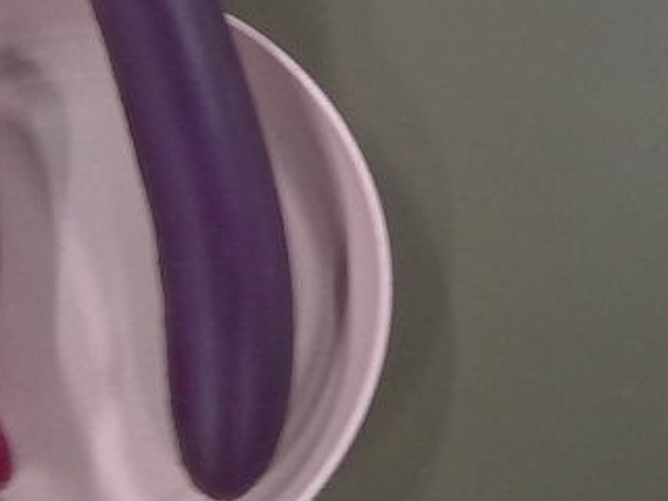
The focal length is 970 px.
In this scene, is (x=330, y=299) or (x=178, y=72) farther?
(x=330, y=299)

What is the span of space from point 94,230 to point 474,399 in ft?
0.46

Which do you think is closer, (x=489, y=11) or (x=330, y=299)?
(x=330, y=299)

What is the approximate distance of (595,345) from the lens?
33.1 cm

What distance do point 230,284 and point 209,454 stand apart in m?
0.05

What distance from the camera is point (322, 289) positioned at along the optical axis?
0.32 metres

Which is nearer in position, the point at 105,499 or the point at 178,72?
the point at 178,72

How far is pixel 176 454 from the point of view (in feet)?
1.04

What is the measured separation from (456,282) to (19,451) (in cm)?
15.4

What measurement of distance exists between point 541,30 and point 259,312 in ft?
0.49

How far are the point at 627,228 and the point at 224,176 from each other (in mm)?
146

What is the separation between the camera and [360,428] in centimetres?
32.7

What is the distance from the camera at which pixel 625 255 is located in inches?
13.20

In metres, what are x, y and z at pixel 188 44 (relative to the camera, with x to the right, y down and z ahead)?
(-0.041, -0.059, 0.276)

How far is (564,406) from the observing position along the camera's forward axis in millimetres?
328

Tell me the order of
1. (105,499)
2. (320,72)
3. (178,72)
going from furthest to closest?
(320,72) > (105,499) > (178,72)

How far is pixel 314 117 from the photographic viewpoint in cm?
31.4

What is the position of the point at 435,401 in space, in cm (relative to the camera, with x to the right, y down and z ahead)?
(3.4, 5.1, 32.8)

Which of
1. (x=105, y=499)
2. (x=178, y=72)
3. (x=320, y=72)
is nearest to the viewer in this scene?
(x=178, y=72)

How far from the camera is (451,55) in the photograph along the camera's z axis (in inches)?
13.54

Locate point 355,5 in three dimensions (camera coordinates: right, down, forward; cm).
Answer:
(0.8, -8.8, 34.6)

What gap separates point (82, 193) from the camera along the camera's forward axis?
32.9 centimetres
